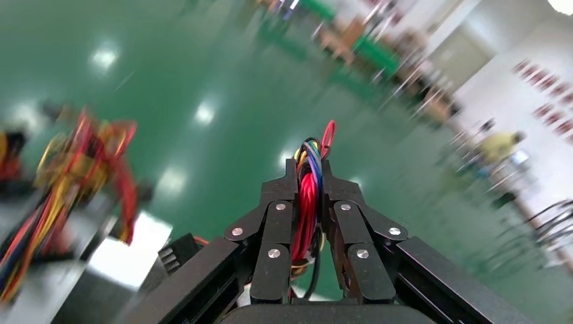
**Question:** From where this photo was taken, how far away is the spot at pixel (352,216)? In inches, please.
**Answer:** It's 4.1 in away.

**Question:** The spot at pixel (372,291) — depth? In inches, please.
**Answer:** The spot at pixel (372,291) sits about 2.9 in away.

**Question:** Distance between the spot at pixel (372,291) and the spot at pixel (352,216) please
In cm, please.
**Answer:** roughly 3.4 cm

